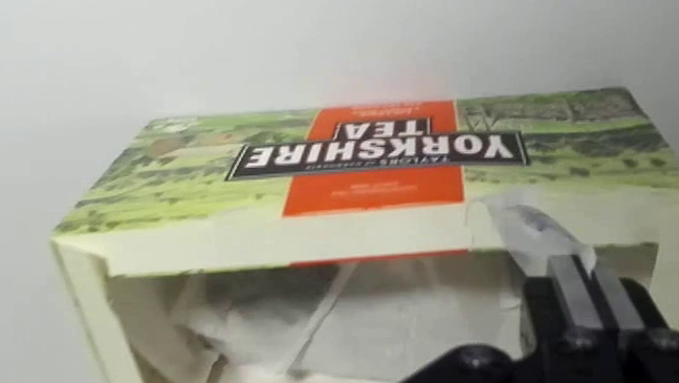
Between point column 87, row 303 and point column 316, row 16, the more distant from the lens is point column 316, row 16.
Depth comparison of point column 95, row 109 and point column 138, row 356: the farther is point column 95, row 109.
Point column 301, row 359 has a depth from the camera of 376 millimetres.
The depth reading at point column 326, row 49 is 379 millimetres.
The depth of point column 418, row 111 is 367 millimetres.
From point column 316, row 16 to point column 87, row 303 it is 164 millimetres.
